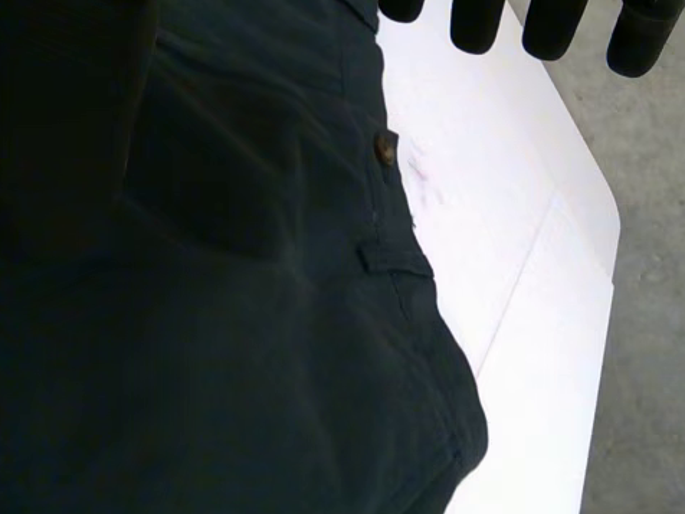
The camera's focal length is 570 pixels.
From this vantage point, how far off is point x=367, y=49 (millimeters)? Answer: 330 mm
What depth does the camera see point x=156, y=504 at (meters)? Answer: 0.133 m
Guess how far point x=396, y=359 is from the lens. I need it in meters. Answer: 0.230 m
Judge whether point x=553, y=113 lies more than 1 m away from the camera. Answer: No
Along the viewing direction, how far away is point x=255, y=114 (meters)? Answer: 0.217 m
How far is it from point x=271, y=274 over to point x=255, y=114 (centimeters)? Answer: 7.8 cm
